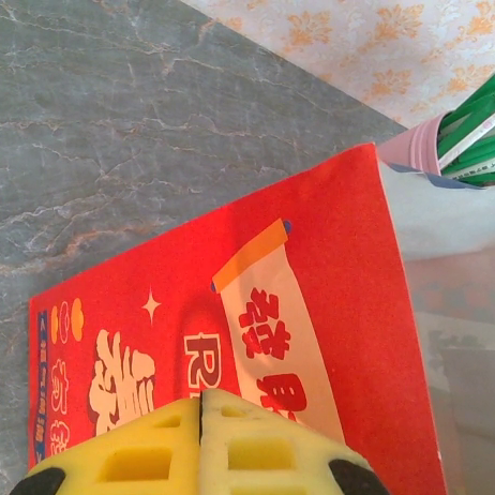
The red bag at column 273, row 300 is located 1in from the end effector's fingertips.
